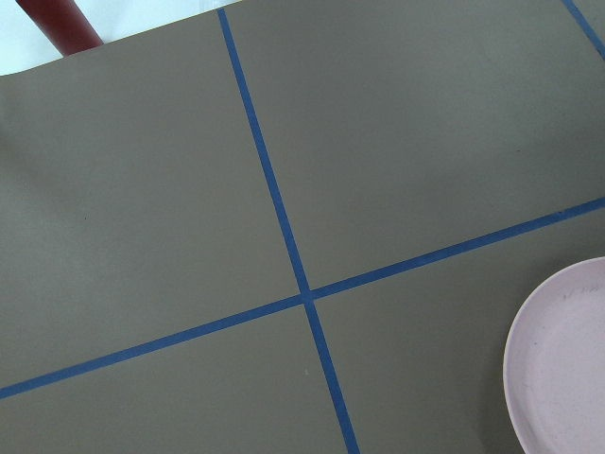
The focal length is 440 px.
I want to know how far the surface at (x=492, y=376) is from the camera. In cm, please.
The camera is 39.4cm from the surface at (x=492, y=376).
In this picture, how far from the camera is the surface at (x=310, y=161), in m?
Around 0.484m.
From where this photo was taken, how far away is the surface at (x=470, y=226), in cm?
44.0cm or so.
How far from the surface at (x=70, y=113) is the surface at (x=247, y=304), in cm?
I'd say 33.3cm.
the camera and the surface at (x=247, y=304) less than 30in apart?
Yes
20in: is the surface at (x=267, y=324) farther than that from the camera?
No
